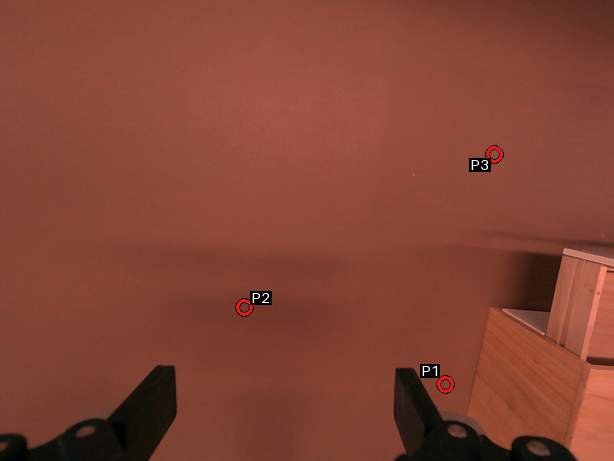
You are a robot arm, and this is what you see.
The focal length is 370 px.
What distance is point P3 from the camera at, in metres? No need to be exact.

About 0.59 metres.

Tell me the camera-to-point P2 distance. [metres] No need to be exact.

That's 0.60 metres.

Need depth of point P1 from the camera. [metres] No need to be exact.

Estimated at 0.66 metres.

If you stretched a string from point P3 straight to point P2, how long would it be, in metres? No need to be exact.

It comes to 0.47 metres.

